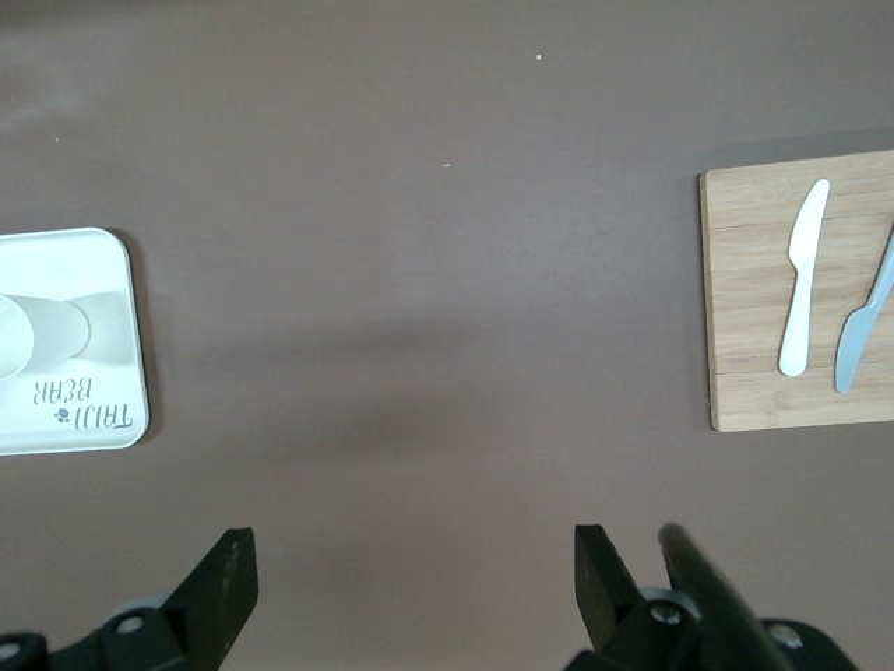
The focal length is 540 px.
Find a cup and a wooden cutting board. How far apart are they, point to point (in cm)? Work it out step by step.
Cup: at (45, 332), depth ~ 47.7 cm
Wooden cutting board: at (749, 203), depth ~ 47.3 cm
Difference across the image ~ 63.5 cm
Depth difference = 47.7 - 47.3 = 0.4 cm
Total distance = sqrt(difference across the image**2 + depth difference**2) = sqrt(63.5**2 + 0.4**2) = 63.5 cm
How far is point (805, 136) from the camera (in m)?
0.477
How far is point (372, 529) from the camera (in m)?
0.541
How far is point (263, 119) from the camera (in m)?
0.509
